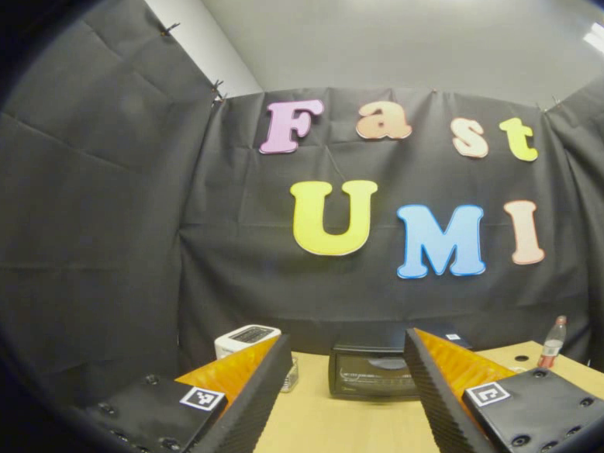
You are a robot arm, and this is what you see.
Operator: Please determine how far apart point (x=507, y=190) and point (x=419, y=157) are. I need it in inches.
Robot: approx. 18 inches
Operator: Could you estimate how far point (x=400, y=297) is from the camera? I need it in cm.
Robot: approx. 83 centimeters
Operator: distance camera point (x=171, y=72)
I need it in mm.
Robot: approx. 882 millimeters
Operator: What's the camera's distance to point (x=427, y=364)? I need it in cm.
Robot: approx. 9 centimeters
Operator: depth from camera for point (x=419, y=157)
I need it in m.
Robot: approx. 0.94 meters
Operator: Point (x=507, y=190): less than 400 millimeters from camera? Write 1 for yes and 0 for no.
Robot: 0
